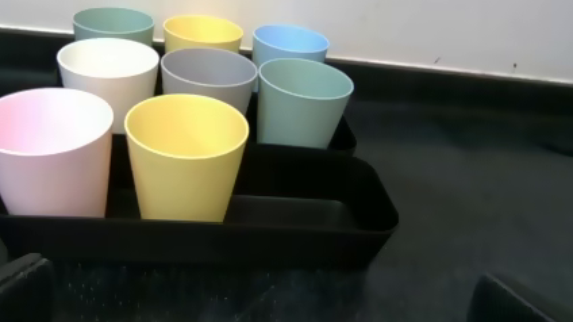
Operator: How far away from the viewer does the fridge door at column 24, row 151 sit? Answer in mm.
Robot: not in view
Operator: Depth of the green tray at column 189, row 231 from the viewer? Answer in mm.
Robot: no green tray visible
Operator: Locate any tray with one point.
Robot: column 304, row 215
